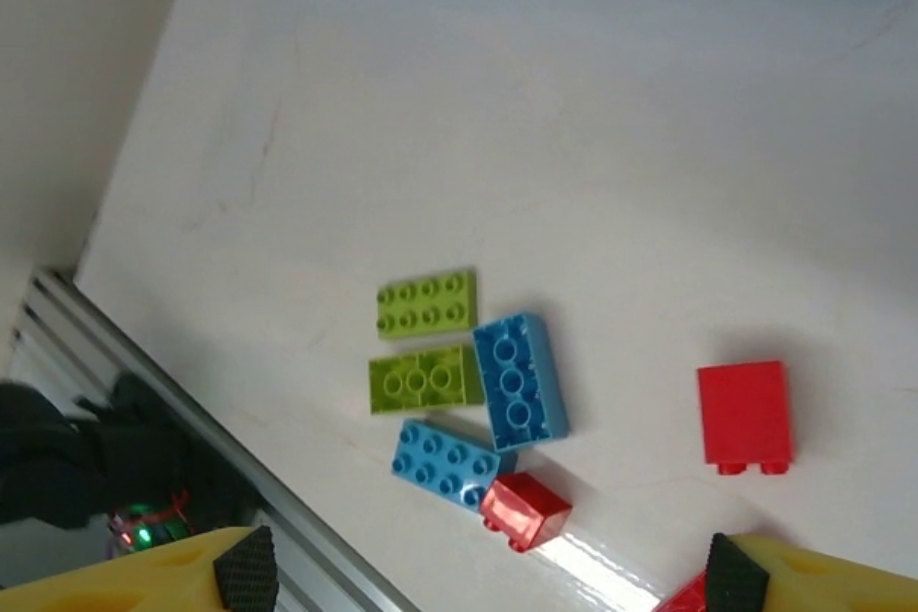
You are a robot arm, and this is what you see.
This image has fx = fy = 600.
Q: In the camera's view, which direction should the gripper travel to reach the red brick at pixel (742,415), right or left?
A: Right.
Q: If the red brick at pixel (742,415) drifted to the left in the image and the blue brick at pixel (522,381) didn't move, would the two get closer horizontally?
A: Yes.
